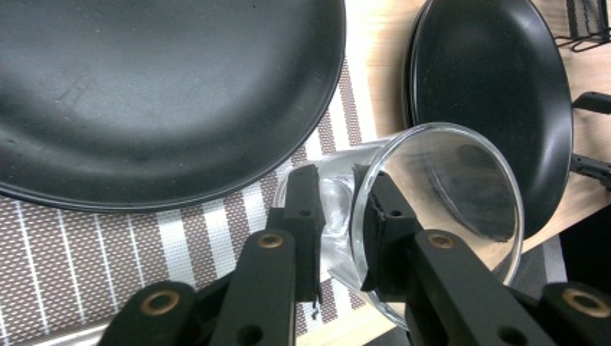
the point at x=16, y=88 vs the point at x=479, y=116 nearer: The point at x=16, y=88.
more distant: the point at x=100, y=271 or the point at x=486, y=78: The point at x=486, y=78.
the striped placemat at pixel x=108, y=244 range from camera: 14.5 cm.
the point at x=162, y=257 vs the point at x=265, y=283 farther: The point at x=162, y=257.
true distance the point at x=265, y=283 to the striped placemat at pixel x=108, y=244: 12.1 cm.
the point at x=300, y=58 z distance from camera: 18.3 cm.
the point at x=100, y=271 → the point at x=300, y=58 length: 15.1 cm.
